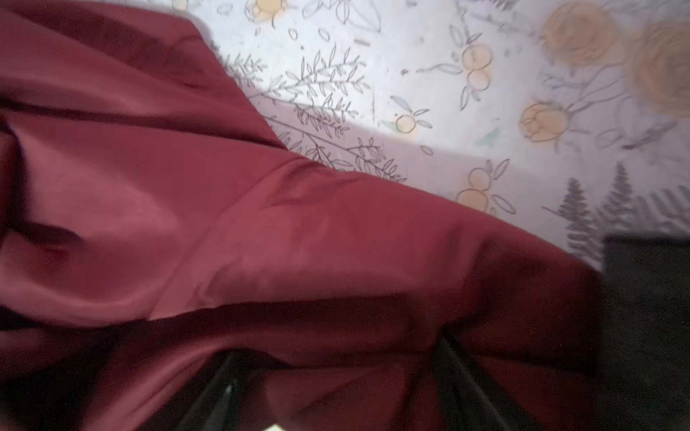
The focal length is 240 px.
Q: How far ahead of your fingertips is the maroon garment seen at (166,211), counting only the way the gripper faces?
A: roughly 1.2 cm
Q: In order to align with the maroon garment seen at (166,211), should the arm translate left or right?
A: left
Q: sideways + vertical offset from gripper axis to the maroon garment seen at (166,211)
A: 5.8 cm left; 5.0 cm up
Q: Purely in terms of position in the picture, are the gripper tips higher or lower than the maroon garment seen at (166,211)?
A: lower
